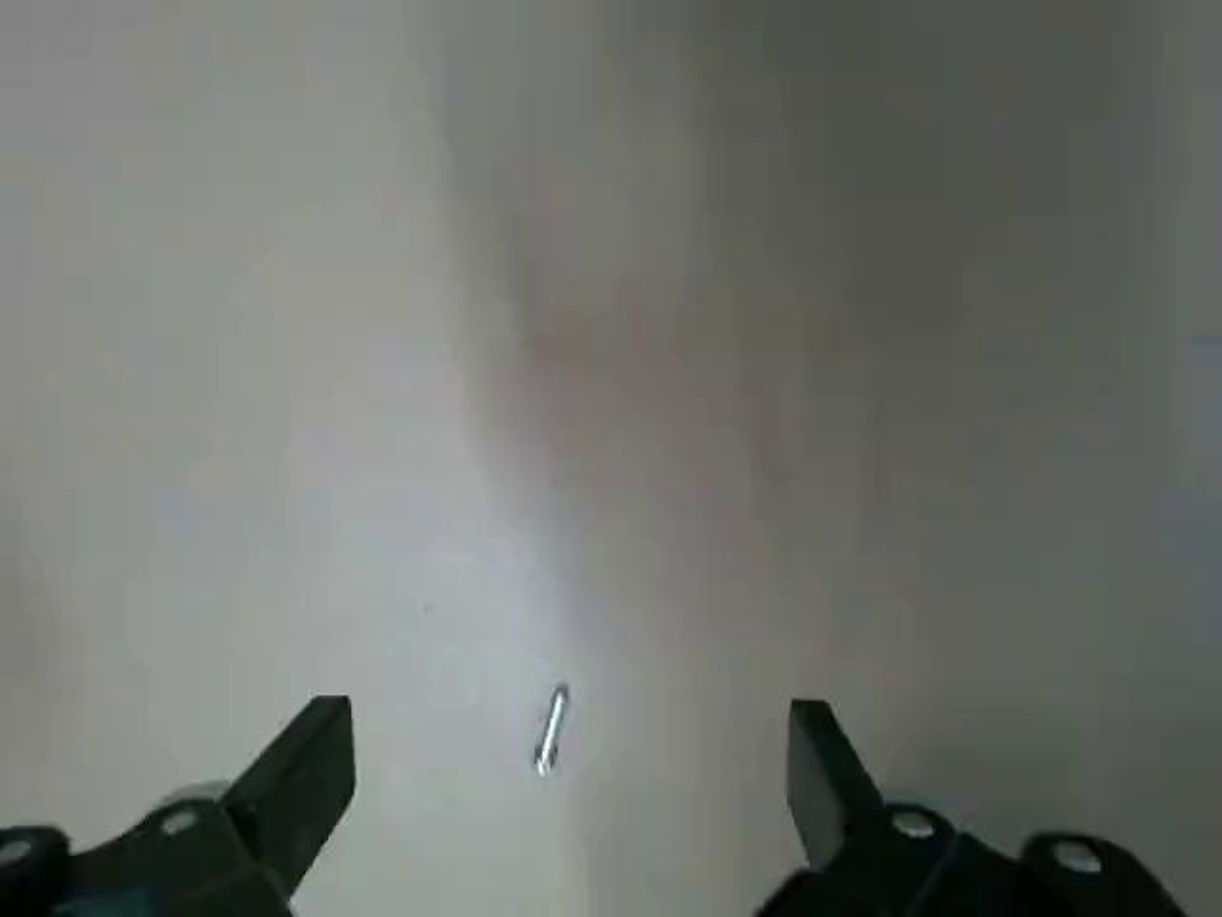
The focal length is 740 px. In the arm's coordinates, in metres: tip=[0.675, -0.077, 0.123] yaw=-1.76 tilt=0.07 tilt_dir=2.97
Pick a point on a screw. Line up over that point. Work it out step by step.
Screw: pixel (545, 753)
Where the gripper would land: (597, 537)
Offset right in the image ≈ -0.022 m
Offset up in the image ≈ -0.092 m
Image right, in the arm's axes = (cos(yaw), sin(yaw)) = (cos(-1.76), sin(-1.76)) = (-0.188, -0.982)
Image up, in the arm's axes = (-sin(yaw), cos(yaw)) = (0.982, -0.188)
Move = offset right × image right + offset up × image up = -0.022 × (-0.188, -0.982) + (-0.092) × (0.982, -0.188) = (-0.086, 0.039) m
Target = tip + move = (0.675, -0.077) + (-0.086, 0.039) = (0.589, -0.038) m
Length of the move = √((-0.086)² + 0.039²) = 0.094 m
Already lined up (within 0.02 m)? 0.094 ≥ 0.02, so no
